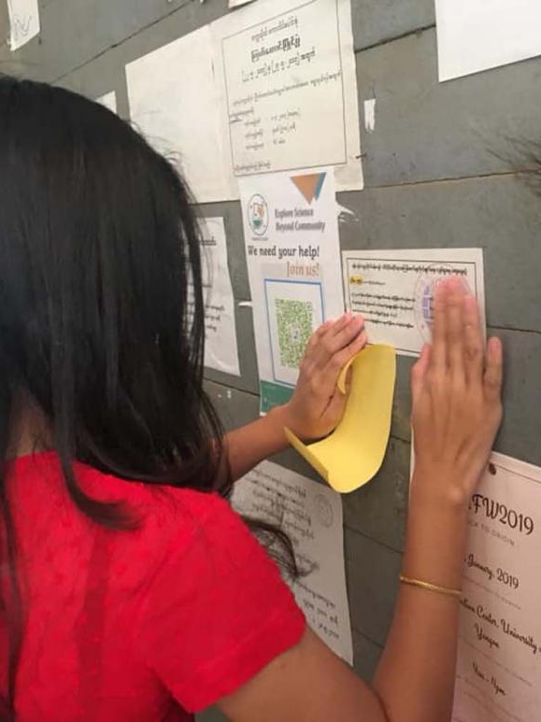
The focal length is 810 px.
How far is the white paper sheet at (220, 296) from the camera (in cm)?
111.6
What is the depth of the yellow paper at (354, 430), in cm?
87.0
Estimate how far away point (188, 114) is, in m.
1.090
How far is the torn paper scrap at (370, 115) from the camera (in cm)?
77.1
